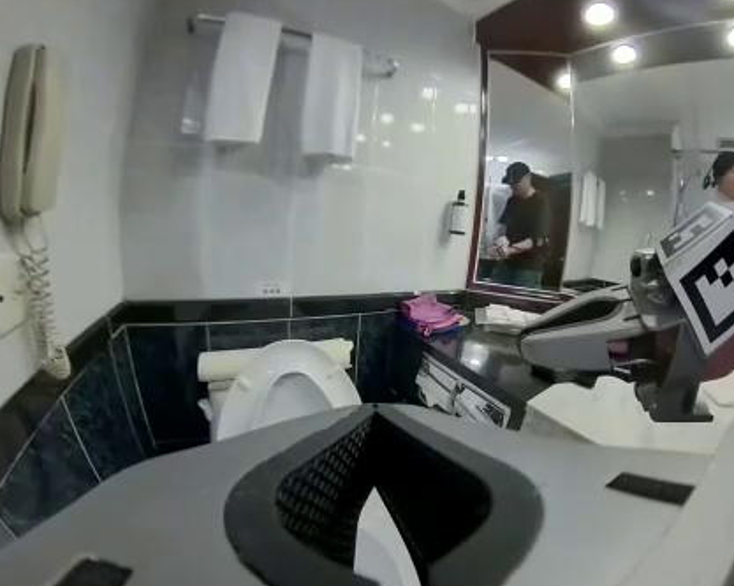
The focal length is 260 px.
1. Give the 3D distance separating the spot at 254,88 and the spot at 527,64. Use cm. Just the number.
111
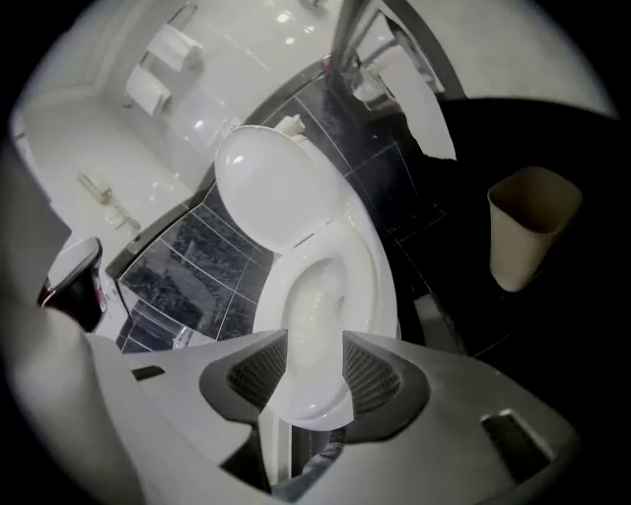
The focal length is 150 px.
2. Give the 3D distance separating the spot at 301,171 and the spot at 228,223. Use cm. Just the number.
60
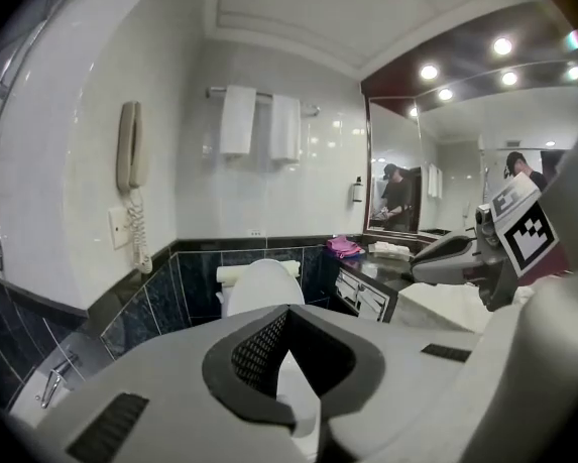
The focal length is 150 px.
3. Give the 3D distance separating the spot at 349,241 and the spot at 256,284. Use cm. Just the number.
63
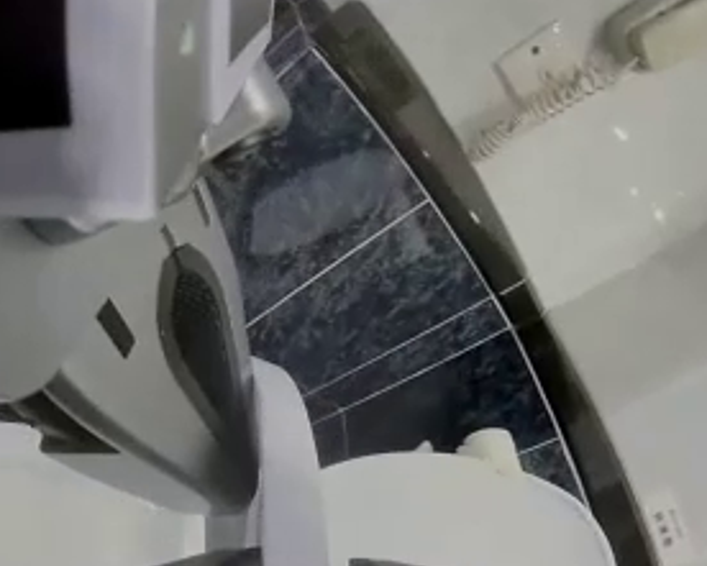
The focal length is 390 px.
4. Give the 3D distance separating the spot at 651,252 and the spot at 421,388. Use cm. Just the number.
50
